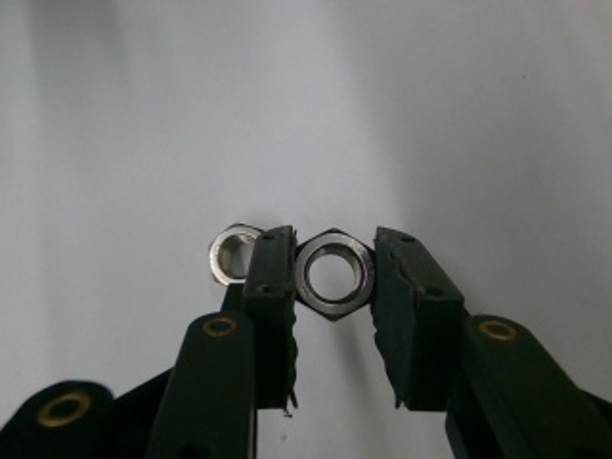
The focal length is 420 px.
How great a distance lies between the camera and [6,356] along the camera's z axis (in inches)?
5.69

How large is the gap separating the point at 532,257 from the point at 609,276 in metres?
0.023

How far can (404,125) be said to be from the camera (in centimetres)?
15.5

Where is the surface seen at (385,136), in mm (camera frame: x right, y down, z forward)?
(29, -34, 155)

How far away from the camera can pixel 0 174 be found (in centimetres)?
16.4

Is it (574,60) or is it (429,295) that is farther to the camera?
(574,60)

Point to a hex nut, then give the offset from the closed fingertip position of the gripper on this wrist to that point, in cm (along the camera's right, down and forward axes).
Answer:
(333, 276), offset (0.4, 0.6, 2.1)

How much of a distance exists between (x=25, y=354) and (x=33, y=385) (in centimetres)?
1.1

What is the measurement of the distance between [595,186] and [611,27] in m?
0.065

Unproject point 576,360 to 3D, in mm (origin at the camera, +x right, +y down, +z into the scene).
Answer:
(83, 40, 130)

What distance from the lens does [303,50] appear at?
0.550 ft

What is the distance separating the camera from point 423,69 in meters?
0.161

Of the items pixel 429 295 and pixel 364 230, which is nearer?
pixel 429 295

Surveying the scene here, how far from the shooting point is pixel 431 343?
0.076 metres

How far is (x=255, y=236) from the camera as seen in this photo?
13.9cm

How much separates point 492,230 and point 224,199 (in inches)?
3.73

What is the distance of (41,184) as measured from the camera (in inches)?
6.35

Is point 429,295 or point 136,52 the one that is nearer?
point 429,295
